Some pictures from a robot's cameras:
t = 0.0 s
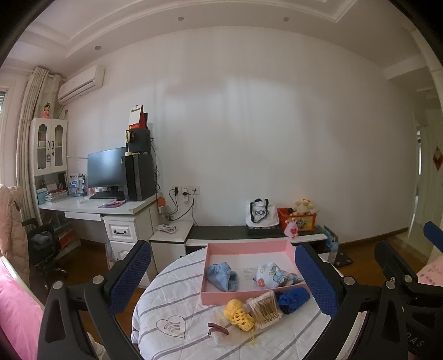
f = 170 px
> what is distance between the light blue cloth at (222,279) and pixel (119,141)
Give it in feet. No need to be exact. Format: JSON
{"result_ft": 7}
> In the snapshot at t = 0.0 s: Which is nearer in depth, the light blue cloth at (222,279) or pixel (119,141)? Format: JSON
{"result": "light blue cloth at (222,279)"}
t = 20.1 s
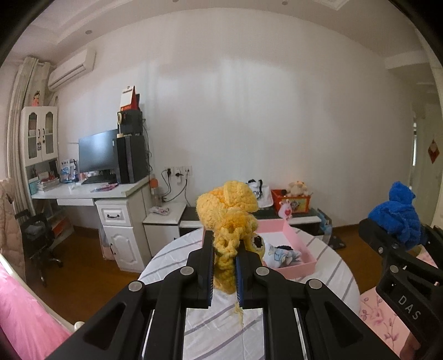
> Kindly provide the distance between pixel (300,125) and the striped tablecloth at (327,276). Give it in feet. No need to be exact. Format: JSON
{"result_ft": 5}
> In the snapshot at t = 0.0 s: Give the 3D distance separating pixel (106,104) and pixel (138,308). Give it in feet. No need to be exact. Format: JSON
{"result_ft": 8}
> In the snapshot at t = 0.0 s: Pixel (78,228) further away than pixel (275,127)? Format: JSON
{"result": true}
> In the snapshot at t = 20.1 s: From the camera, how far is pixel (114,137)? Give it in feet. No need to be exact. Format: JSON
{"result_ft": 5}
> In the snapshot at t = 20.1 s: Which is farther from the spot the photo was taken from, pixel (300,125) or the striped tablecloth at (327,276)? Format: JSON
{"result": "pixel (300,125)"}
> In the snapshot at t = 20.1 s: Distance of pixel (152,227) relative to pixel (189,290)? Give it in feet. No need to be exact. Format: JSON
{"result_ft": 5}
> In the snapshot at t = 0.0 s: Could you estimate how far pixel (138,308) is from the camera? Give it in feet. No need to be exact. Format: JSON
{"result_ft": 1}
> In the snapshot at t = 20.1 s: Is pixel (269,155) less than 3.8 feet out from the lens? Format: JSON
{"result": false}
